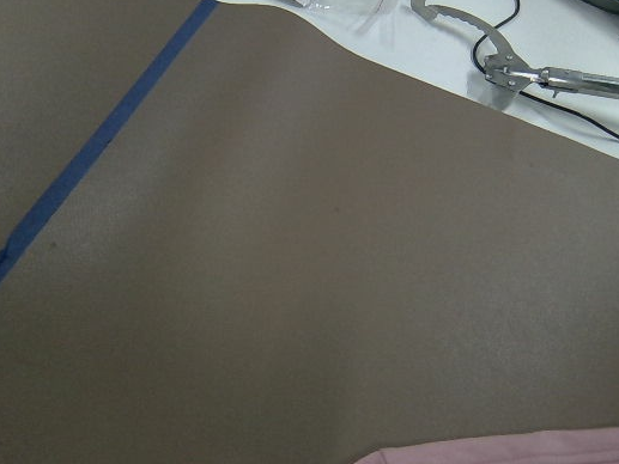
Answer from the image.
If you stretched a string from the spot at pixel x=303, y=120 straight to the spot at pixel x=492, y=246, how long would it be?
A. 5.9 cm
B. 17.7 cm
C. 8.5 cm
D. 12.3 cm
D
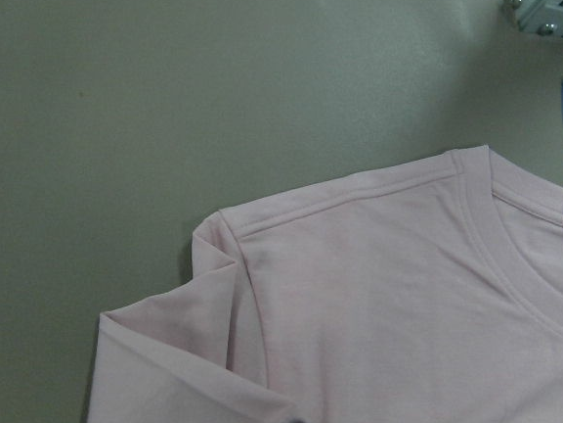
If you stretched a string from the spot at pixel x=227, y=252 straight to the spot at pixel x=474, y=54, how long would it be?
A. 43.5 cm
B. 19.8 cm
B
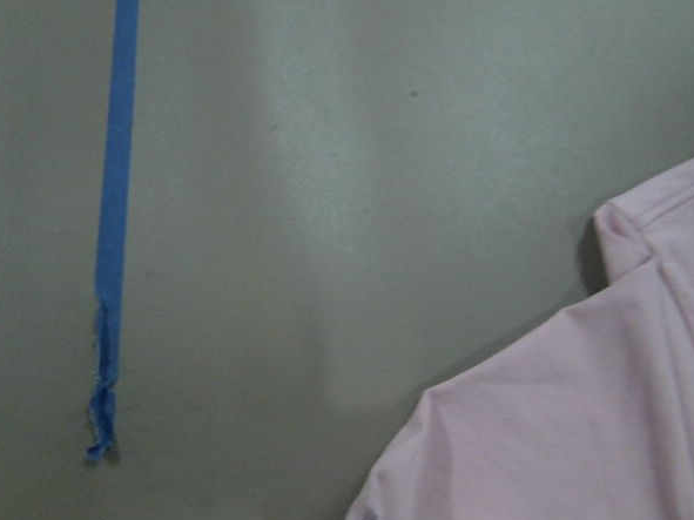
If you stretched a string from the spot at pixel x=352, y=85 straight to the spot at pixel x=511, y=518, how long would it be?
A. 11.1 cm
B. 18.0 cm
B
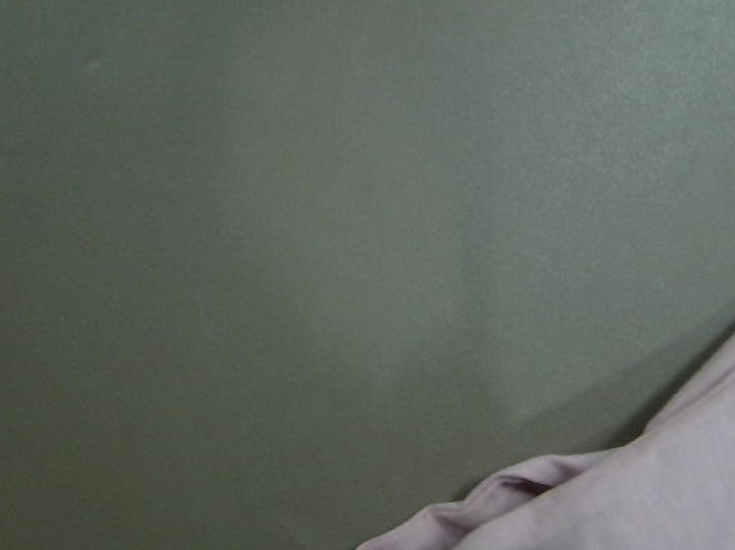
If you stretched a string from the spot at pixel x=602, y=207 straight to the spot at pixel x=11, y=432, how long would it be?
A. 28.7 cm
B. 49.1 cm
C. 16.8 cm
C
